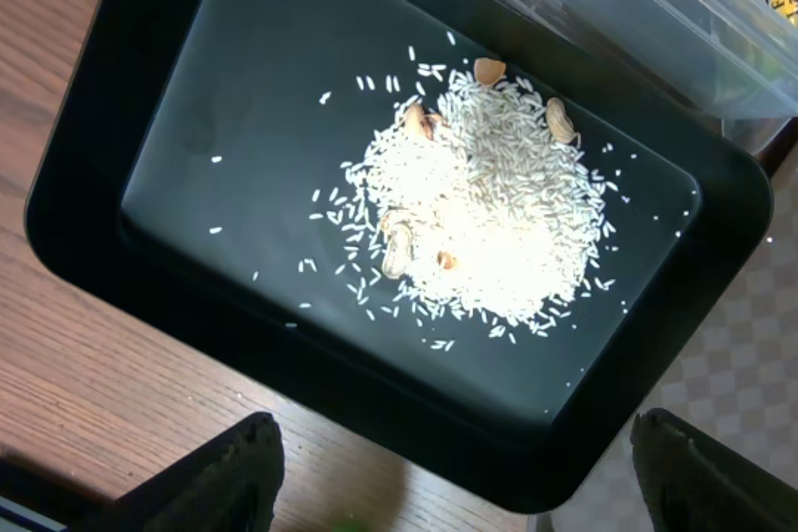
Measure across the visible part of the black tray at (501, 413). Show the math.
Actual size: about 27.2 cm
Opposite edges: (88, 42), (678, 348)
Apparent size = sqrt((678 - 88)^2 + (348 - 42)^2) = 665 px
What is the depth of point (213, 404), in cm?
25.9
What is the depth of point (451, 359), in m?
0.249
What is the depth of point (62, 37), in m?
0.220
